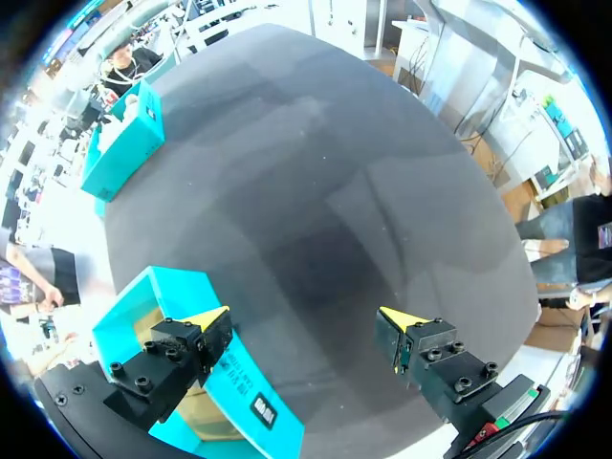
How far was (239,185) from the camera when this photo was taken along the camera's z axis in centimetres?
37.5

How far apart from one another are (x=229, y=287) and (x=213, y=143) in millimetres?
327

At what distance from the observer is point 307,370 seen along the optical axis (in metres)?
0.29

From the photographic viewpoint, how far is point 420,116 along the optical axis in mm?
374

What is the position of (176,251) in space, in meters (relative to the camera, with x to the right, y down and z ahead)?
(-0.266, 0.037, 0.360)

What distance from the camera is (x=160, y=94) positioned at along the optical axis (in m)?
0.53

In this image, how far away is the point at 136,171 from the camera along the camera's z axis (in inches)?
17.11

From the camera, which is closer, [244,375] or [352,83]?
[244,375]

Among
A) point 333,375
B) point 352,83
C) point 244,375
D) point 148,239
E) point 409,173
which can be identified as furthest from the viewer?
point 352,83

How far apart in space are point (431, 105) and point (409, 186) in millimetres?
588

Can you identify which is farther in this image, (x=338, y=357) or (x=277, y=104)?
(x=277, y=104)

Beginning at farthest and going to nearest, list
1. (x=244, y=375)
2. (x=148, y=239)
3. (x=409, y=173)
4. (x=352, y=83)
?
(x=352, y=83), (x=148, y=239), (x=409, y=173), (x=244, y=375)

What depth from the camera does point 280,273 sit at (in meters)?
0.33

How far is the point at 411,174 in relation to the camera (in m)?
0.34

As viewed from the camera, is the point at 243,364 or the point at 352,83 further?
the point at 352,83

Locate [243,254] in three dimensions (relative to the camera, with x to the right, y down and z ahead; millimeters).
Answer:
(-107, 36, 345)

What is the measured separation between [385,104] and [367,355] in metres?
0.54

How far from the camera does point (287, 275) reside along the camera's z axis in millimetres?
329

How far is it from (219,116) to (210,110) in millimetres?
53

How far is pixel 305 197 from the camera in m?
0.35

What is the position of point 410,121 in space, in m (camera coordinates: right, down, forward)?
(0.248, -0.262, 0.372)

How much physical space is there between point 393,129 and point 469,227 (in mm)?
263

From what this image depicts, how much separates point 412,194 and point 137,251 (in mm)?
630
